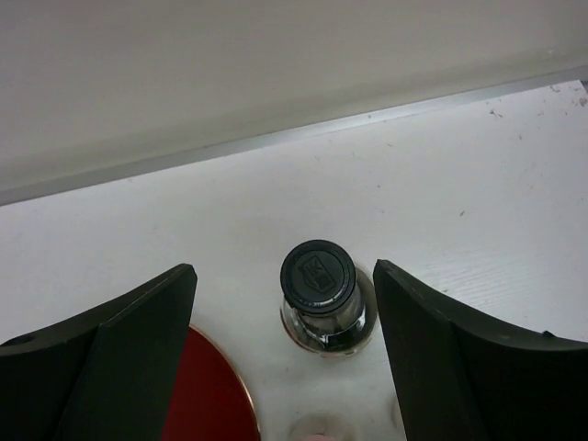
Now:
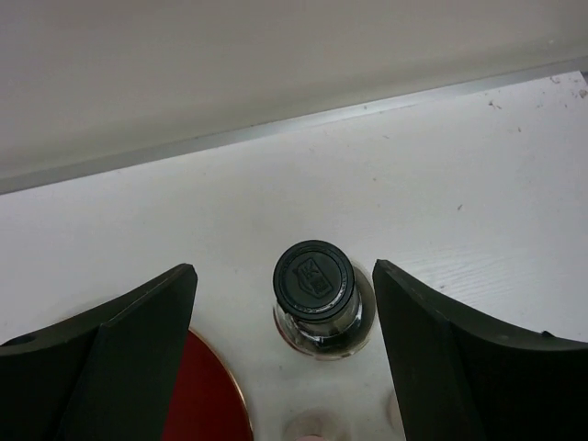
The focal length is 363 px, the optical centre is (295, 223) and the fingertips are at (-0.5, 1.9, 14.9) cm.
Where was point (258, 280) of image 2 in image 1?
[266, 284]
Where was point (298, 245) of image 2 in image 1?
[303, 244]
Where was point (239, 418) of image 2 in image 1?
[246, 420]
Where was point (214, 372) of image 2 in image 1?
[222, 373]
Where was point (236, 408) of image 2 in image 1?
[244, 410]
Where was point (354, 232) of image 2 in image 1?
[358, 238]
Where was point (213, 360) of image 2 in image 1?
[221, 362]
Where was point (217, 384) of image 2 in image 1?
[225, 385]
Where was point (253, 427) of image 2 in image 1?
[260, 429]
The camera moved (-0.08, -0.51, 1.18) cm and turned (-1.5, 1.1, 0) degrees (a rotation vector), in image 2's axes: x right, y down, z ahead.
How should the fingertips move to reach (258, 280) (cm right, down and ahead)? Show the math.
In image 1: (266, 284)
Lens distortion: small
Corrected for the turn = (266, 284) rotated by (1.5, -1.1, 0) degrees = (259, 274)
Disparity in y = 274 − 280 = -6 px, too small to triangulate
Estimated depth ≈ 39.3 cm
Right of the camera = (x − centre x) × depth / focal length = (258 − 295) × 39.3 / 363 = -4.0 cm
Down from the camera = (y − centre y) × depth / focal length = (280 − 223) × 39.3 / 363 = 6.2 cm
From the fingertips = (right, down, depth) − fingertips = (-4.0, 6.2, 39.3) − (-0.5, 1.9, 14.9) = (-3.5, 4.3, 24.4) cm
Between the fingers? no
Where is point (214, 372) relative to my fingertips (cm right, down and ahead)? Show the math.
In image 1: (222, 373)
Lens distortion: small
Corrected for the turn = (222, 373) rotated by (1.5, -1.1, 0) degrees = (216, 363)
Disparity in y = 363 − 372 = -9 px, too small to triangulate
Estimated depth ≈ 36.1 cm
Right of the camera = (x − centre x) × depth / focal length = (214 − 295) × 36.1 / 363 = -8.1 cm
Down from the camera = (y − centre y) × depth / focal length = (372 − 223) × 36.1 / 363 = 14.8 cm
From the fingertips = (right, down, depth) − fingertips = (-8.1, 14.8, 36.1) − (-0.5, 1.9, 14.9) = (-7.6, 12.9, 21.2) cm
Between the fingers? no
